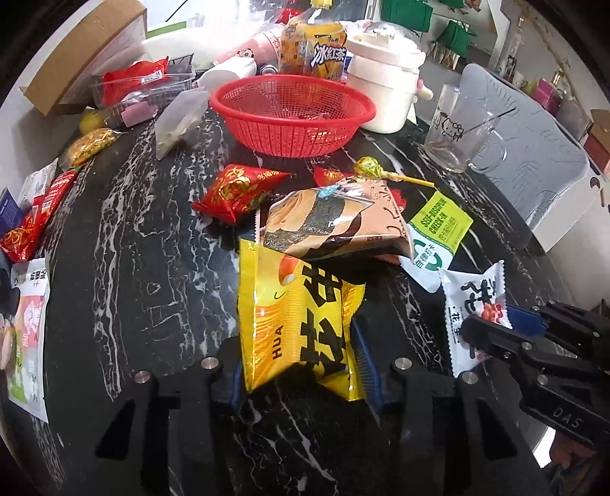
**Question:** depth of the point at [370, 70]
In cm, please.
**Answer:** 20.3

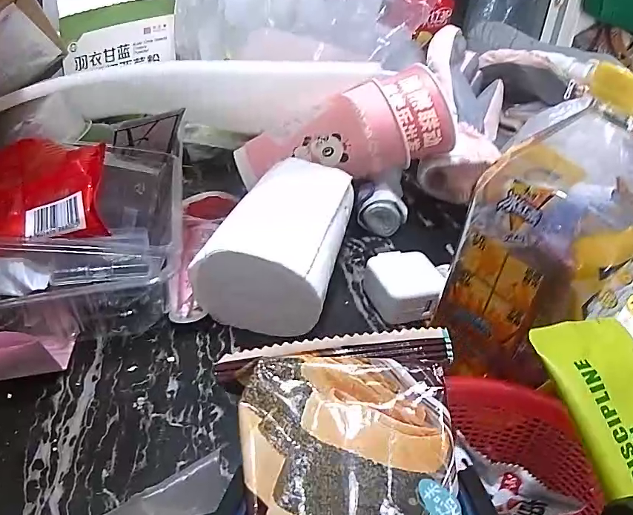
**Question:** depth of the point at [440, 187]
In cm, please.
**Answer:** 42.6

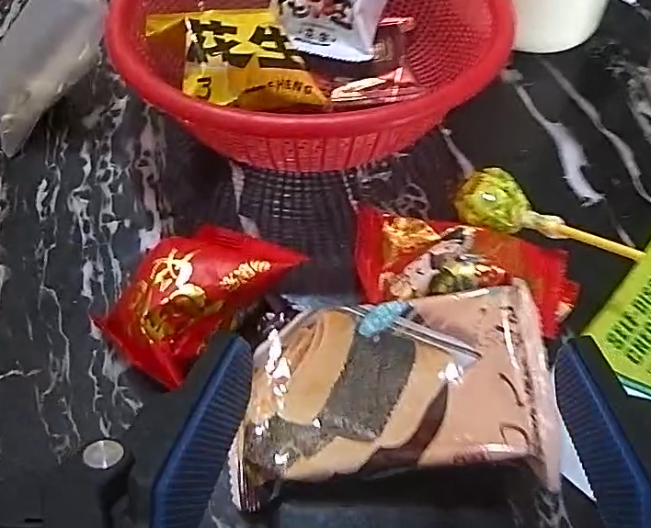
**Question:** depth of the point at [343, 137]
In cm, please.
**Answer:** 17.7

